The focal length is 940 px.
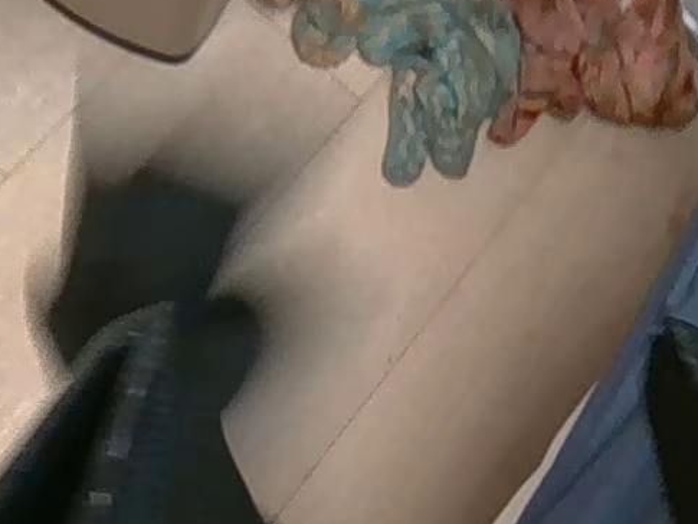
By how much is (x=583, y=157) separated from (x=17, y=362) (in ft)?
2.122

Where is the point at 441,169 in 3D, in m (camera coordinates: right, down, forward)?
(0.099, -0.097, 1.025)

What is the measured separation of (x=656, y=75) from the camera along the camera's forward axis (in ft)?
3.515

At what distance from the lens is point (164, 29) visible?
0.900 metres

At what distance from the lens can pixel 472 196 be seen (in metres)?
1.022

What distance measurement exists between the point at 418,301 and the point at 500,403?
0.135 meters

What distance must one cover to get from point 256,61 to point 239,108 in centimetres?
5.6

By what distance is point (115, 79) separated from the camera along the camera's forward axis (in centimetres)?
95.0

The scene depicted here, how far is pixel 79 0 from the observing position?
91.3 centimetres

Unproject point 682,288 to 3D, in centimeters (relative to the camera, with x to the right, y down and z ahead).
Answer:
(19.6, 1.6, 55.3)

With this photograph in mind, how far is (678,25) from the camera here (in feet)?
3.563

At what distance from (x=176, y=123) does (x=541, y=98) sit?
0.397 metres

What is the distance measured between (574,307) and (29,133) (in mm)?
587

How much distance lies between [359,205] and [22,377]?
14.73 inches

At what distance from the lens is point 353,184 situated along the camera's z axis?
3.227ft

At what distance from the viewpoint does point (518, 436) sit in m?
0.955

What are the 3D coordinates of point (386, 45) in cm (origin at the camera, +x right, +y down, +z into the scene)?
(3.8, -22.1, 100.0)

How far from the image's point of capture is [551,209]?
104.7 centimetres
